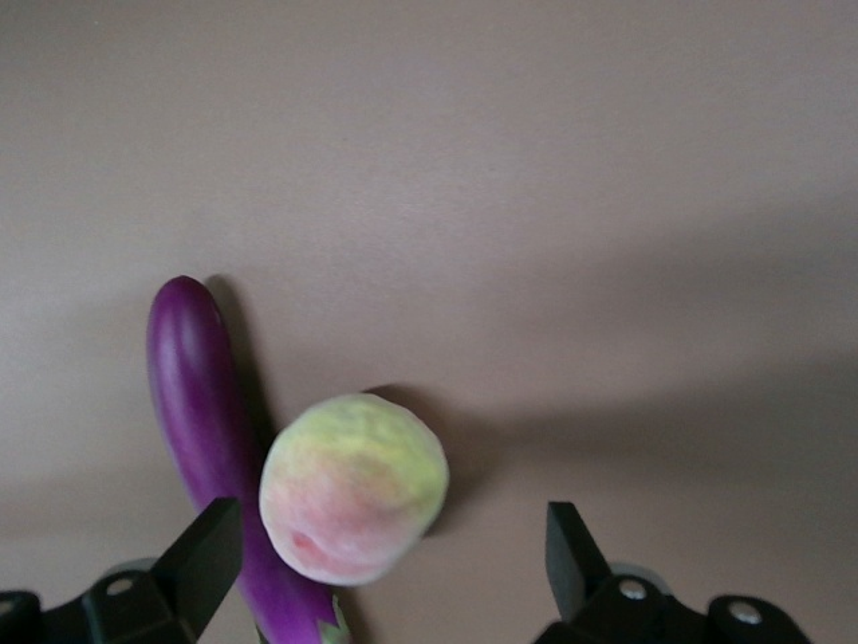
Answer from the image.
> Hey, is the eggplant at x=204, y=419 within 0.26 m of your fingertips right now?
yep
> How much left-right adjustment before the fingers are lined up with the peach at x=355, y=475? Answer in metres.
left: 0.017 m
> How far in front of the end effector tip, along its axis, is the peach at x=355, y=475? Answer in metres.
0.027 m
